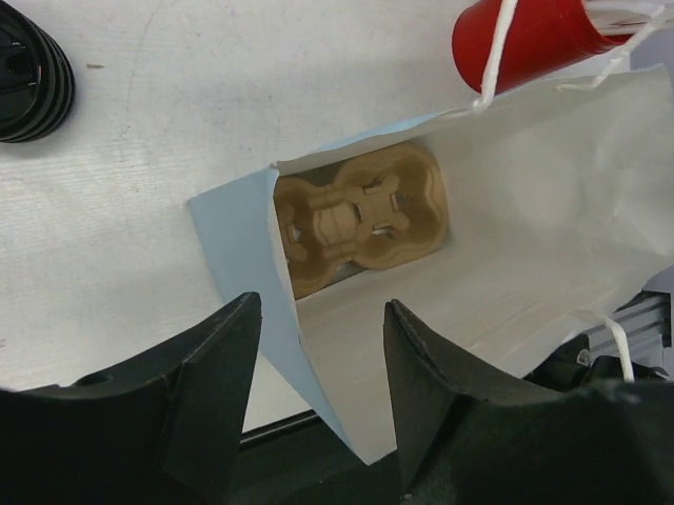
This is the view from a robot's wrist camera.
how far behind the point at (191, 473), depth-wise, is the point at (437, 166)? A rough figure will do. Answer: roughly 31 centimetres
i need the depth for the point at (246, 24)
A rough figure will do. Answer: roughly 38 centimetres
What's the depth to the point at (243, 462)? A rough figure will do. Answer: roughly 40 centimetres
between the point at (440, 404) and the point at (55, 197) which is further from camera Answer: the point at (55, 197)
Find the depth of the point at (217, 301). A rough figure will do. Answer: roughly 38 centimetres
Estimate how far the point at (437, 166) lies from the point at (191, 473) in the physical scene. A rough figure will do. Answer: roughly 35 centimetres
